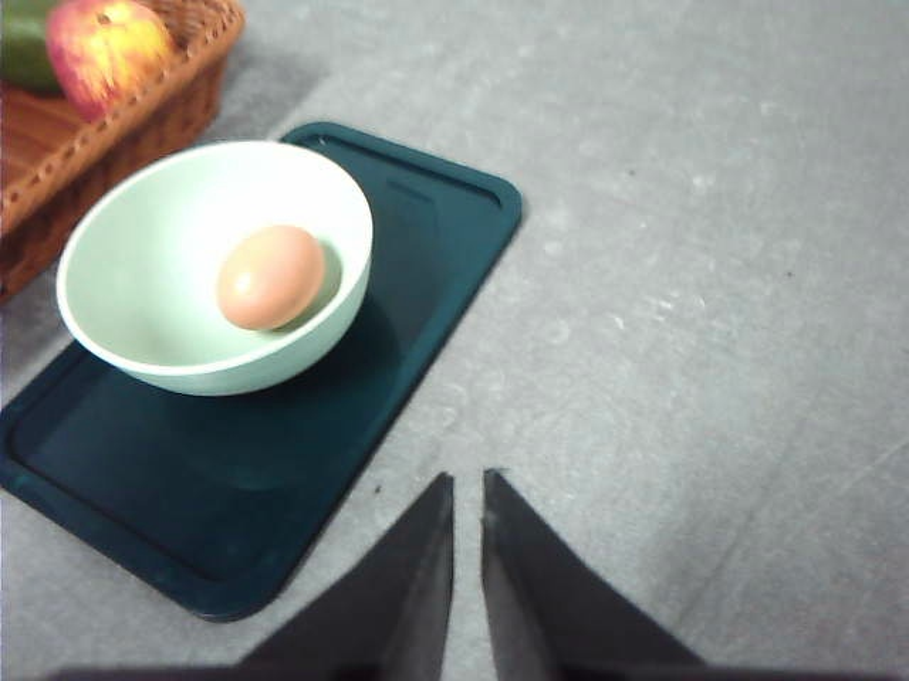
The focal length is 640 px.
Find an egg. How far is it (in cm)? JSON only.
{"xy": [273, 273], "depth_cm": 28.2}
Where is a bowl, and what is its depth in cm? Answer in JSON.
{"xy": [144, 256], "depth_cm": 30.5}
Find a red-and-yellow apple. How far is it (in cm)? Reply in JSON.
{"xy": [105, 43], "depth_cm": 34.9}
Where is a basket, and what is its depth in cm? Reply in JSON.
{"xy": [64, 159], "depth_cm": 31.2}
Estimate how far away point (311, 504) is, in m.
0.270
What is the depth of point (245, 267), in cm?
28.7
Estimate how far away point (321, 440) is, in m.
0.290
